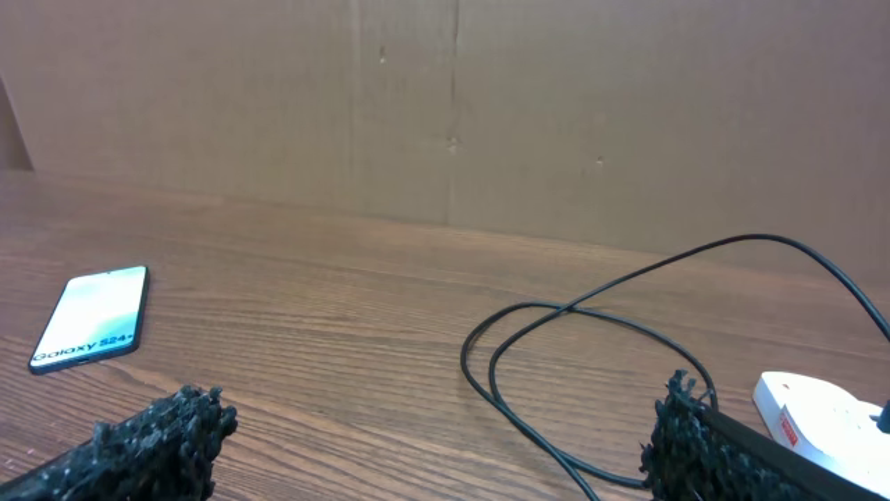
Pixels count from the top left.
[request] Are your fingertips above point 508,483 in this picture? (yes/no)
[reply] Yes.
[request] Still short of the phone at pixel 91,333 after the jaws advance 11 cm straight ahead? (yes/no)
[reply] yes
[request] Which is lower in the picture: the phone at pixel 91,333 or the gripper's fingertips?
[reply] The gripper's fingertips are lower in the picture.
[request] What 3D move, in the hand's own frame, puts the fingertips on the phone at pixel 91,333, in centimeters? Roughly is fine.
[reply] It's 31 cm left, 16 cm down and 26 cm forward in the gripper's frame.
